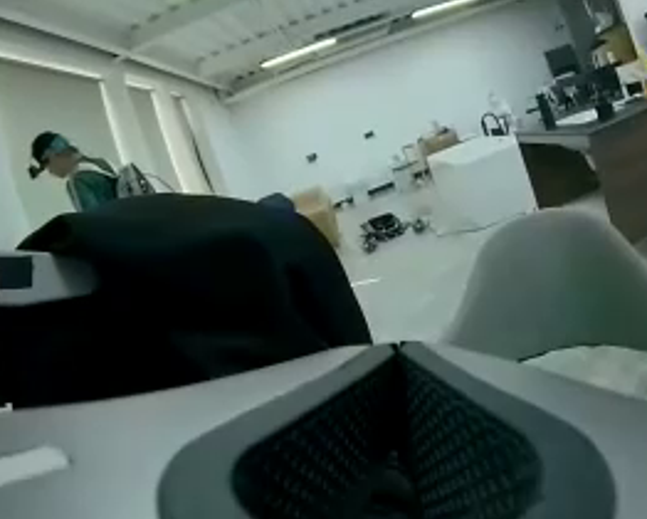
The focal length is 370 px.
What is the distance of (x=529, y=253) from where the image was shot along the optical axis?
2.102 ft

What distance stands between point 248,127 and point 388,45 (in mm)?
2285

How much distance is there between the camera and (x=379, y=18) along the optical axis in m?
4.194

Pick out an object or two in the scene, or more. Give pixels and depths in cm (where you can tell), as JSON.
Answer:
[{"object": "chair", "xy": [586, 275], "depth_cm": 57.3}, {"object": "bag", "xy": [169, 280]}]

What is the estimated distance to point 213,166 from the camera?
4.963 m

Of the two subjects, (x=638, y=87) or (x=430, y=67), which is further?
(x=430, y=67)

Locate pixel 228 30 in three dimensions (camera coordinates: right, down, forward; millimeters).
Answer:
(-1255, -2666, 3968)

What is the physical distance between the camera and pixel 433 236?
10.820ft

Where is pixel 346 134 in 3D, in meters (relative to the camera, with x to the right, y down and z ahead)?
(0.288, -1.676, 4.866)

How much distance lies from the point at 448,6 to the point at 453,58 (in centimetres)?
72.3

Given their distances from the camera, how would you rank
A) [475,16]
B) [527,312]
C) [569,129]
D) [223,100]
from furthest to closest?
[223,100]
[475,16]
[569,129]
[527,312]

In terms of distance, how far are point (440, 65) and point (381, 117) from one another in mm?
1099

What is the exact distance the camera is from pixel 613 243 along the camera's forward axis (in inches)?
20.49

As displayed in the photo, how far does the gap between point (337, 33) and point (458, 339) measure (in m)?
4.808

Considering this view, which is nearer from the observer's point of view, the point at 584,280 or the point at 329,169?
the point at 584,280

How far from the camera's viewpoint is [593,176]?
183.8 cm

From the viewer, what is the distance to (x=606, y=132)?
1155 mm

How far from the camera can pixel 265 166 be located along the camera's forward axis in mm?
5220
